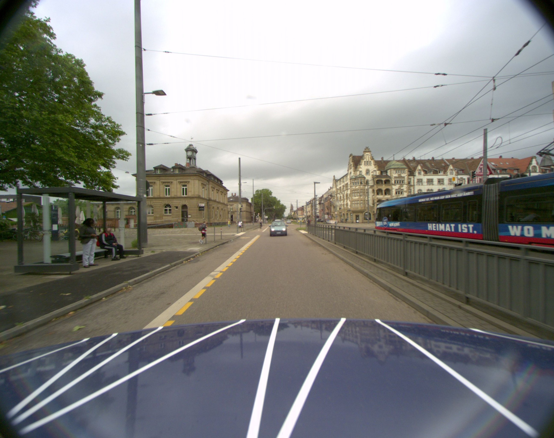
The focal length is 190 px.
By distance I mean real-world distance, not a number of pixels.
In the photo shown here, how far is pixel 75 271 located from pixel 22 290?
96 centimetres

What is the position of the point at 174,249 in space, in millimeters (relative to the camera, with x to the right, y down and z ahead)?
(-5809, 1608, 10876)

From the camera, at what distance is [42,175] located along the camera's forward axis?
22.9 meters

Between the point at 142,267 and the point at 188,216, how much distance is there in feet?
107

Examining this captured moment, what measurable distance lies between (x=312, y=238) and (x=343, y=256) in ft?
25.8

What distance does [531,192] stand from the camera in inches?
323

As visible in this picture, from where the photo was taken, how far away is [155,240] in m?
16.2

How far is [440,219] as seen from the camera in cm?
1494

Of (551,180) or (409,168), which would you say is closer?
(551,180)

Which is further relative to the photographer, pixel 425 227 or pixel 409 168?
pixel 409 168

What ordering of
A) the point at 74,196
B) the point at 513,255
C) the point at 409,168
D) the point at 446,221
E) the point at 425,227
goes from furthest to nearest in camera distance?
the point at 409,168
the point at 425,227
the point at 446,221
the point at 513,255
the point at 74,196

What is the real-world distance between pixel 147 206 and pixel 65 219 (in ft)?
123

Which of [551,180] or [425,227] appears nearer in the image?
[551,180]

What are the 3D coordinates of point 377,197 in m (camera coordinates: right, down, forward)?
(32.43, -7.68, 63.20)

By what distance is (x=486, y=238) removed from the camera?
395 inches

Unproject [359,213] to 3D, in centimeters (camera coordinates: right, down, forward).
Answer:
(2743, -262, 6547)

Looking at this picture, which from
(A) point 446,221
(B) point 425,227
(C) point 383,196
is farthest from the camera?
(C) point 383,196

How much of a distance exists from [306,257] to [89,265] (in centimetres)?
774

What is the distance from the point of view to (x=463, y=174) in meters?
65.1

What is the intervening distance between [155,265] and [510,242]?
15.5 m

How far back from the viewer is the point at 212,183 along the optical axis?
142ft

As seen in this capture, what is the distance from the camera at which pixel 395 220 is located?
18361mm

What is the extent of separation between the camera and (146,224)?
122ft
